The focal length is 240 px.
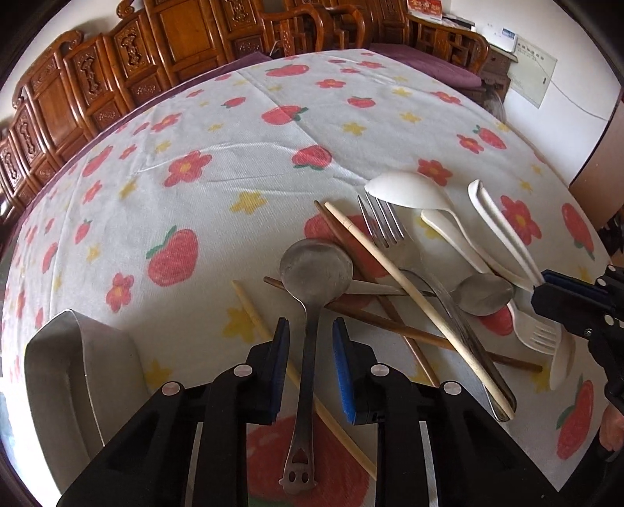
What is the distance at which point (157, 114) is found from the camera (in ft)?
0.994

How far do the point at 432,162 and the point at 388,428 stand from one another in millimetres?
220

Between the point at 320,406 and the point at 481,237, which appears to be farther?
the point at 481,237

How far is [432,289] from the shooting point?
0.449 feet

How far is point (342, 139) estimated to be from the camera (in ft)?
0.685

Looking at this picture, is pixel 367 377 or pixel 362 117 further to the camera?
pixel 362 117

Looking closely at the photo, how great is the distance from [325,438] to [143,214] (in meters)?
0.235

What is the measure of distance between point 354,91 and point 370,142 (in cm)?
13.8

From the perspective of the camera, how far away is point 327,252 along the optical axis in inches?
5.73

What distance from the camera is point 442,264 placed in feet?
0.478

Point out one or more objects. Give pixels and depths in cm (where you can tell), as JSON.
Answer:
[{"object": "metal spoon", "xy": [312, 280], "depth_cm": 13.7}, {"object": "grey metal tray", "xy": [74, 370]}, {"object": "large white spoon", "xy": [409, 191], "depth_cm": 13.9}, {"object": "metal fork", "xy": [394, 241], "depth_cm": 15.4}, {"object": "white plastic fork", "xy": [534, 335]}]

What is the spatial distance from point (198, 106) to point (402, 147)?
31.0cm

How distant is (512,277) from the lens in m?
0.133

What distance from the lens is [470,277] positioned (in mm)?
136

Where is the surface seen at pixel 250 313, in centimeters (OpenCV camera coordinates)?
(-3.7, 2.9, 14.0)

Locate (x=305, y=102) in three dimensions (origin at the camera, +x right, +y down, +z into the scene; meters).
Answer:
(-0.008, -0.204, 0.251)

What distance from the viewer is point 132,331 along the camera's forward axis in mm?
136

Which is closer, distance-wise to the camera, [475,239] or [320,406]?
[320,406]
